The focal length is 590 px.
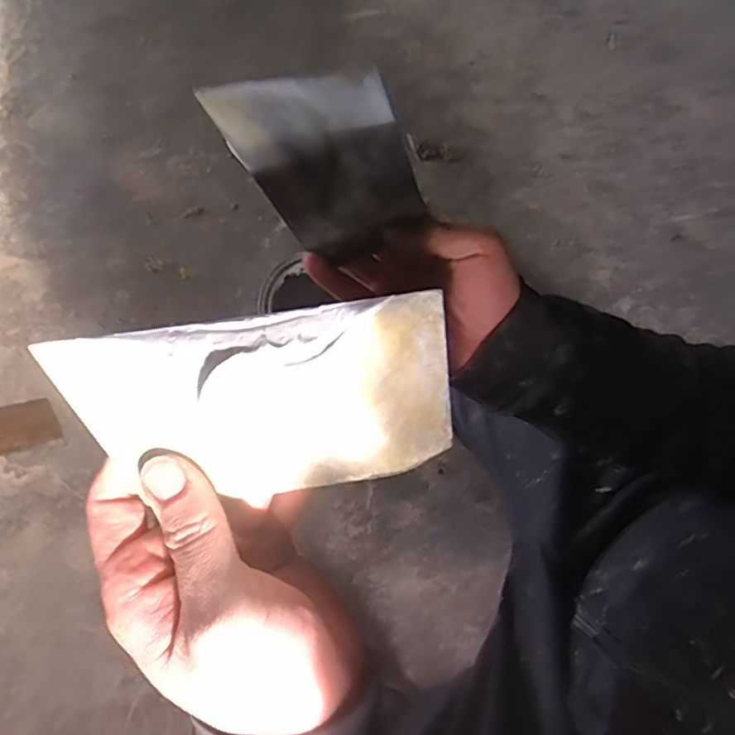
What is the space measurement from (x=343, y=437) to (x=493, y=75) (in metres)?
1.015

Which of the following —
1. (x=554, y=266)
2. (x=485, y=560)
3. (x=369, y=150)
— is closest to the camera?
(x=369, y=150)

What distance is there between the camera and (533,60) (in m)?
1.067

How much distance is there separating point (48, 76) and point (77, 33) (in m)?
0.099

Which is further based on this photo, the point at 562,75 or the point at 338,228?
the point at 562,75

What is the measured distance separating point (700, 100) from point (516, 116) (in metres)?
0.343

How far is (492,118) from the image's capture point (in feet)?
3.296

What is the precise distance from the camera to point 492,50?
107.9 cm

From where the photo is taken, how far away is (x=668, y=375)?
1.450 ft

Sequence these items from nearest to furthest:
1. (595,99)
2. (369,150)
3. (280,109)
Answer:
(280,109), (369,150), (595,99)

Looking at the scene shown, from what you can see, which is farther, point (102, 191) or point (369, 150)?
point (102, 191)

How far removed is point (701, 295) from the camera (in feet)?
3.185

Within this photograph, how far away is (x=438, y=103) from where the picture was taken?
0.987 meters

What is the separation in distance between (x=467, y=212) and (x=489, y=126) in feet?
0.489

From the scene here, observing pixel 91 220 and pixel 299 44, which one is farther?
pixel 299 44

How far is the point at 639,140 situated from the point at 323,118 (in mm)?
914

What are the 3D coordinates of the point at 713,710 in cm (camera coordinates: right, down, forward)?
(13.7, 13.6, 23.2)

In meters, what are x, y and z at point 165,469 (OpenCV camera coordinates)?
(-0.076, 0.038, 0.220)

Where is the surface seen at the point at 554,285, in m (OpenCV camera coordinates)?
(0.309, -0.135, 0.968)

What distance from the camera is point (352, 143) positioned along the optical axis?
28.5 centimetres

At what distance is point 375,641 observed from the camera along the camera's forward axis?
2.706 feet

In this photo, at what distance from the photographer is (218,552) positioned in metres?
0.209

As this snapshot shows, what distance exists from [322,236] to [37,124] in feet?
3.163
